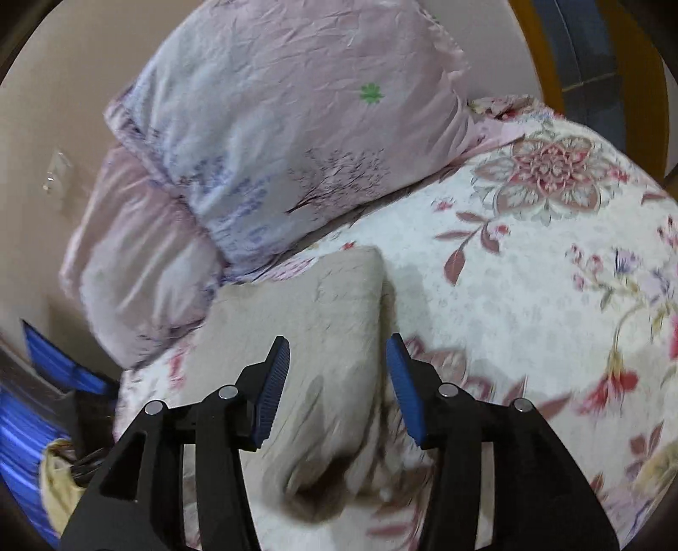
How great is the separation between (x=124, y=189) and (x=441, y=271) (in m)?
0.470

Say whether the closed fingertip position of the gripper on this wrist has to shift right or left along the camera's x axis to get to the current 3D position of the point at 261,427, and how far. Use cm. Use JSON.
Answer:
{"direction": "left", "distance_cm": 2.5}

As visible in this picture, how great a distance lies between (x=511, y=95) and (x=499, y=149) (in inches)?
7.14

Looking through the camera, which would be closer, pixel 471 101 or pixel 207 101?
pixel 207 101

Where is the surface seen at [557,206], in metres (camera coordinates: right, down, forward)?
(0.207, -0.065, 0.174)

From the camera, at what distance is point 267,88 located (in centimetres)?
22.2

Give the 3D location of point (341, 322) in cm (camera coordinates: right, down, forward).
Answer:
(0.2, 3.5, 19.0)

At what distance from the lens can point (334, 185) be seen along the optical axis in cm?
29.8

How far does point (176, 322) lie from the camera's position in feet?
1.330

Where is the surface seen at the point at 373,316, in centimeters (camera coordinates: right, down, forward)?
(2.5, 2.9, 18.3)

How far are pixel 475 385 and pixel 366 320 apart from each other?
89mm

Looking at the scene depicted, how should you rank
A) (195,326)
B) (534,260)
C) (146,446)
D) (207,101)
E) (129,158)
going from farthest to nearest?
1. (195,326)
2. (129,158)
3. (207,101)
4. (534,260)
5. (146,446)

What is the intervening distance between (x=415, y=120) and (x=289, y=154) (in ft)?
0.482

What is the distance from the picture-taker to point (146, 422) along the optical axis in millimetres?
55

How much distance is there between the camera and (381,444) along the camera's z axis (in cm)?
14.7

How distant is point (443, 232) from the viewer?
241 millimetres

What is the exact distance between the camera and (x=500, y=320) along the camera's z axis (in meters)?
0.160

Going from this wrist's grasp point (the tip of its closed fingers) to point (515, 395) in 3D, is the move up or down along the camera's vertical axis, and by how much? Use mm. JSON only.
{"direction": "down", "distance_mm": 38}

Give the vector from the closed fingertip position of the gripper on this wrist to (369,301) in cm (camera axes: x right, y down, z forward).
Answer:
(2.2, -1.8, 6.2)

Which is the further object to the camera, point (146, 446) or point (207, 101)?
point (207, 101)

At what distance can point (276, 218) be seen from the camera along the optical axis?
1.082ft

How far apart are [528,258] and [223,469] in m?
0.230

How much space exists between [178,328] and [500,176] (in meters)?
0.567

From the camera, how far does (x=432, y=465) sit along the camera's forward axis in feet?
0.408

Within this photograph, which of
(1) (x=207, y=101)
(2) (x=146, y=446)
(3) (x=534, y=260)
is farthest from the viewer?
(1) (x=207, y=101)

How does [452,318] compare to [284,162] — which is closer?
[452,318]

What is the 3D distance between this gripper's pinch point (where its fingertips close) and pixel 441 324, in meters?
0.097
